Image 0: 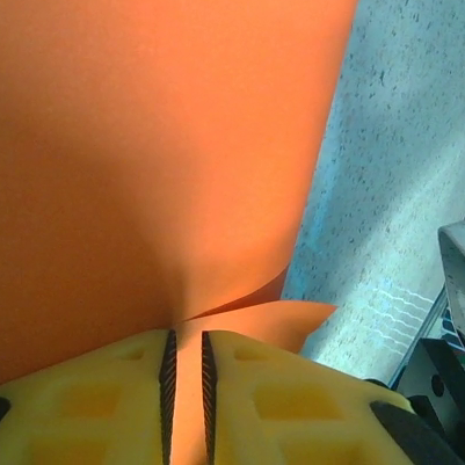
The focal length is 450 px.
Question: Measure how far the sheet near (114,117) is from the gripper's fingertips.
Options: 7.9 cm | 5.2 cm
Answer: 5.2 cm

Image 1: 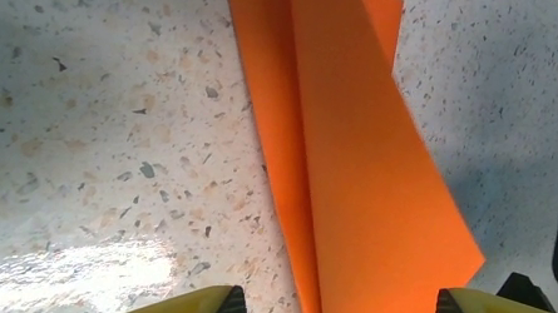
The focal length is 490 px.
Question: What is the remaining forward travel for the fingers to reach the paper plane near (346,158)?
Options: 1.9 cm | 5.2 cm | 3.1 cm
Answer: 5.2 cm

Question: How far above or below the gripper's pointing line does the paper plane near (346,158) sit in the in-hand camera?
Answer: Up: 0.3 cm.

